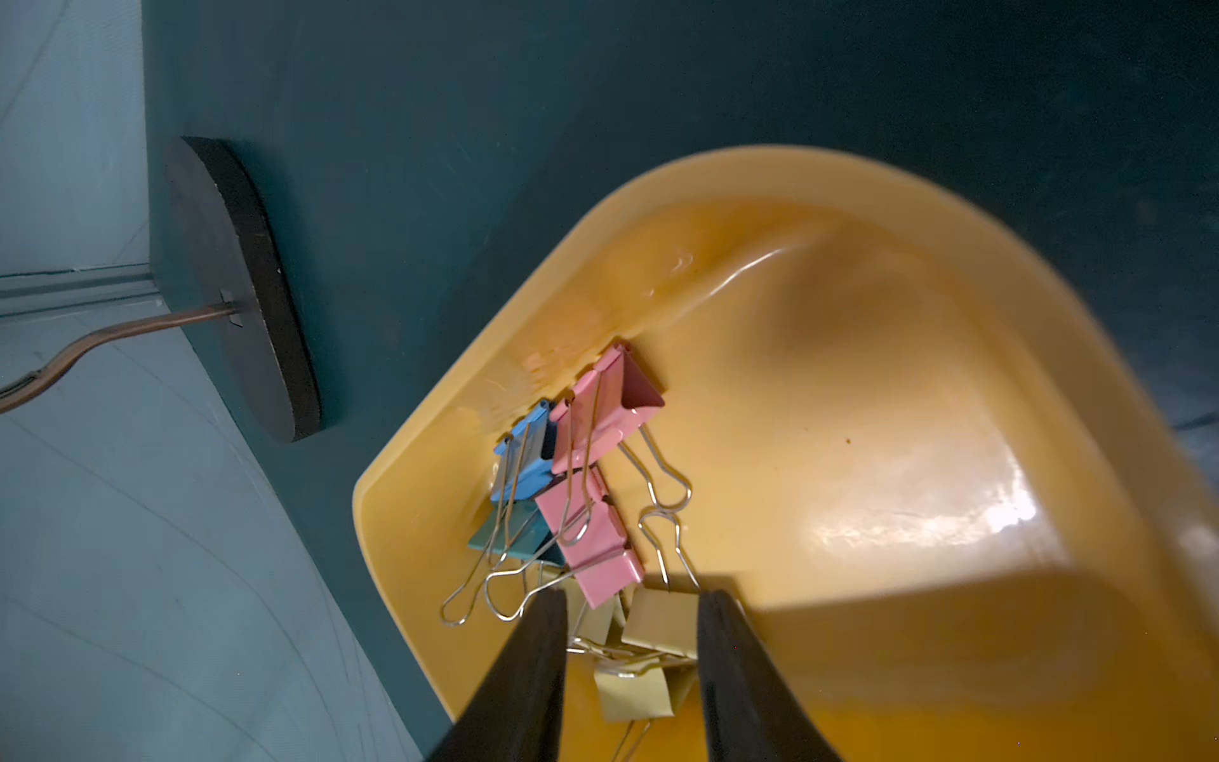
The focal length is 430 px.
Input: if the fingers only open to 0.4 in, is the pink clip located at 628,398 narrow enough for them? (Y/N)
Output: N
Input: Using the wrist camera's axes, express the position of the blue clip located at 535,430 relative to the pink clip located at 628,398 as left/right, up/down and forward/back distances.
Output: 1.5 in left / 0.6 in down / 1.3 in forward
